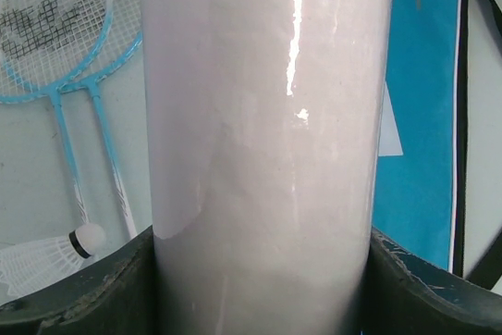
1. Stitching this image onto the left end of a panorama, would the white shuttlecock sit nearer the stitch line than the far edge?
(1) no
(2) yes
(1)
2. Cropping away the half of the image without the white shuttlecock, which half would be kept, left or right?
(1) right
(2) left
(2)
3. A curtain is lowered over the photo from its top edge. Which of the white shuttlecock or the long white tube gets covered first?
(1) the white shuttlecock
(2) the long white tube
(2)
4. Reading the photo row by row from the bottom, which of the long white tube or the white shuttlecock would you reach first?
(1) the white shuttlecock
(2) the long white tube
(1)
